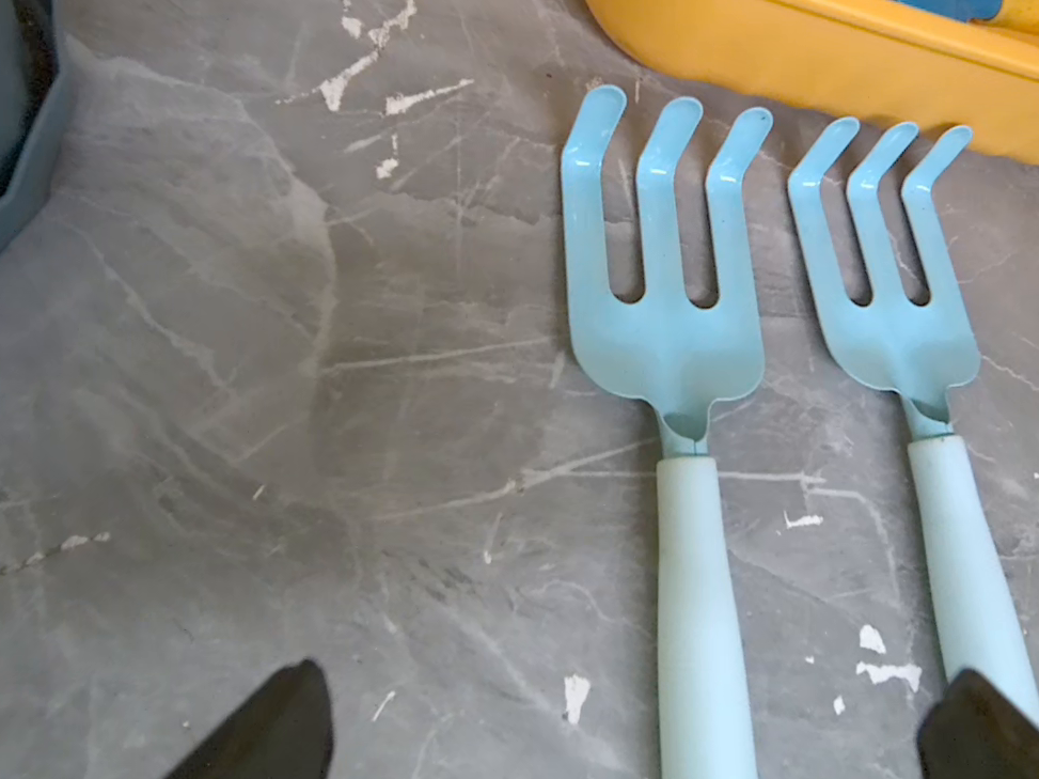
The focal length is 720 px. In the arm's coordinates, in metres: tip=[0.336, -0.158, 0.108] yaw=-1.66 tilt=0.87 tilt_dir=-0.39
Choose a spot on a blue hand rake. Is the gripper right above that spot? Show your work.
Blue hand rake: at (662, 352)
Spot straight below the gripper: (482, 648)
Offset right in the picture ≈ 0.048 m
Offset up in the picture ≈ 0.077 m
Picture right, in the arm's axes = (cos(yaw), sin(yaw)) = (cos(-1.66), sin(-1.66)) = (-0.089, -0.996)
Picture up, in the arm's axes = (-sin(yaw), cos(yaw)) = (0.996, -0.089)
Move = offset right × picture right + offset up × picture up = 0.048 × (-0.089, -0.996) + 0.077 × (0.996, -0.089) = (0.072, -0.055) m
Target = tip + move = (0.336, -0.158) + (0.072, -0.055) = (0.408, -0.213) m
Distance to move = √(0.072² + (-0.055)²) = 0.091 m
Lined up (within 0.02 m)? 0.091 ≥ 0.02, so no
